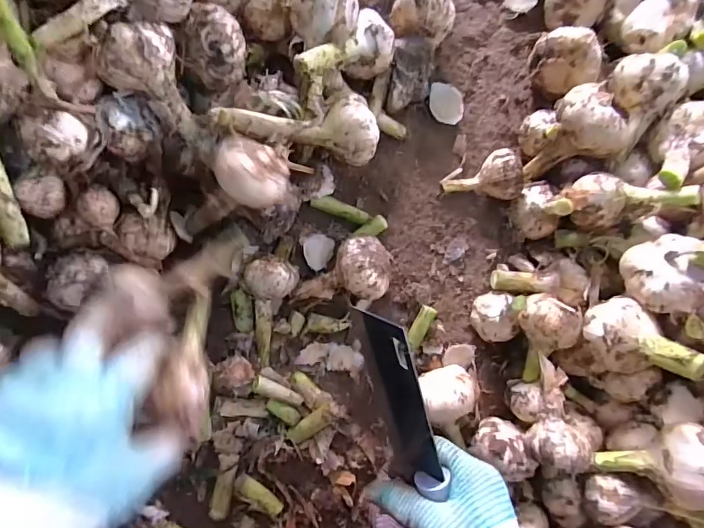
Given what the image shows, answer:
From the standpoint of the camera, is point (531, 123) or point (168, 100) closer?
point (168, 100)

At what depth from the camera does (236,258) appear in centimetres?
39.2

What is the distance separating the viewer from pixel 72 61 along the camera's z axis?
301mm

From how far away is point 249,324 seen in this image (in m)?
0.389

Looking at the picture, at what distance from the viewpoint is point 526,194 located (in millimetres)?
415

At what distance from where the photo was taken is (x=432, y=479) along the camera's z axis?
302 mm

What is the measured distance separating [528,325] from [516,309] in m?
0.033

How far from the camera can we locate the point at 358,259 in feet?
1.180

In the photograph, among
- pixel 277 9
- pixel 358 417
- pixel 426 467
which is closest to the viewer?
pixel 426 467

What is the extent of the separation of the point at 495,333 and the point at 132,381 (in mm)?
298

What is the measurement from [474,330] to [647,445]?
16.4 centimetres

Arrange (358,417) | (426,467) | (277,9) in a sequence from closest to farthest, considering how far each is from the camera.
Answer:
(426,467), (277,9), (358,417)

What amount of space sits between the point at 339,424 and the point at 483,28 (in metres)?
0.417

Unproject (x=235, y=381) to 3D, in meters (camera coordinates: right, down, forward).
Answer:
(-0.098, 0.099, 0.369)

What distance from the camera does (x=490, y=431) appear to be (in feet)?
1.277

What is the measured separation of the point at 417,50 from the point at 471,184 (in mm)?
132

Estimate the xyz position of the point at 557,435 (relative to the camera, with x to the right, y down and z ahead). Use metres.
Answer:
(0.163, 0.136, 0.343)

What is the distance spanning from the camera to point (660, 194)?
345 millimetres

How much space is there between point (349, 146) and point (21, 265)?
0.911 feet

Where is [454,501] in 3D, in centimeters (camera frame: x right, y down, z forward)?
(6.8, 15.6, 28.5)

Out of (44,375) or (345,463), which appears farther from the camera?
(345,463)

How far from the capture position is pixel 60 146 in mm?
300

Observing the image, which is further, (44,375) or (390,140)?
(390,140)
